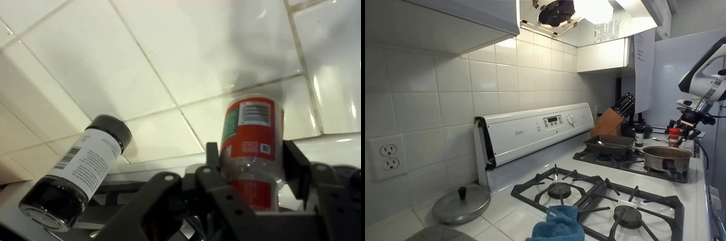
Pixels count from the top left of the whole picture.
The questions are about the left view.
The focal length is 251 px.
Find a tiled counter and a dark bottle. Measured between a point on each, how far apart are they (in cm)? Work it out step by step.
Tiled counter: at (148, 100), depth ≈ 23.8 cm
Dark bottle: at (75, 168), depth ≈ 21.8 cm
Gap in the image plane ≈ 8.5 cm
Depth gap = 23.8 - 21.8 = 2.0 cm
Distance = sqrt(gap in the image plane^2 + depth gap^2) = sqrt(8.5^2 + 2.0^2) = 8.7 cm
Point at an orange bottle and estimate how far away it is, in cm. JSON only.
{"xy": [250, 137], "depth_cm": 14.6}
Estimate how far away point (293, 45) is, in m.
0.171
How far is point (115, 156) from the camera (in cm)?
25.7
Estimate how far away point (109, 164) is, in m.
0.248
